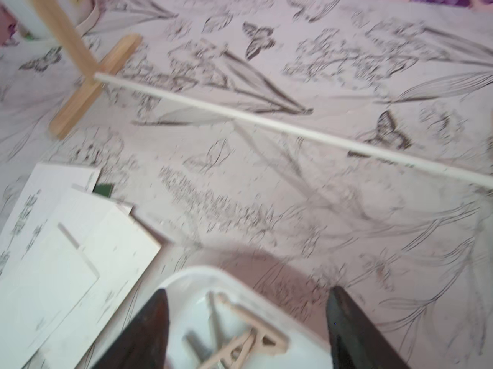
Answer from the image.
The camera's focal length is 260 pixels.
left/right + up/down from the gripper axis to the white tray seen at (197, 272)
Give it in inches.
Left 1.8 in and down 3.7 in.
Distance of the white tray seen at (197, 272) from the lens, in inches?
8.7 in.
